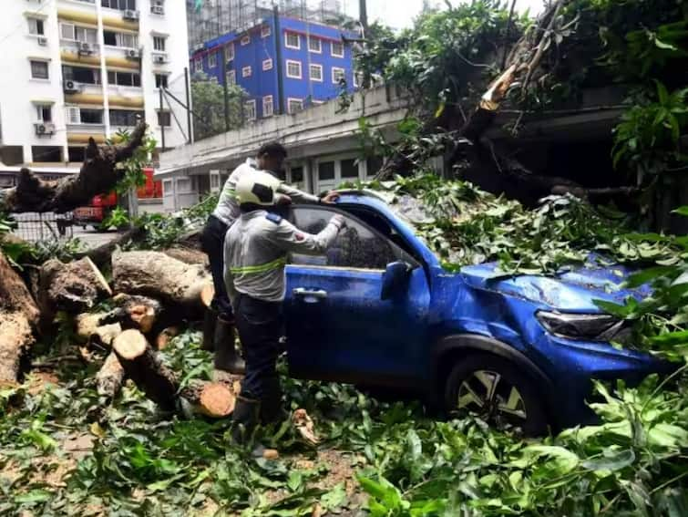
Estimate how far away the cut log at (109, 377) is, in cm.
518.0
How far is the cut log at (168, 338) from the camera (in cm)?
649.8
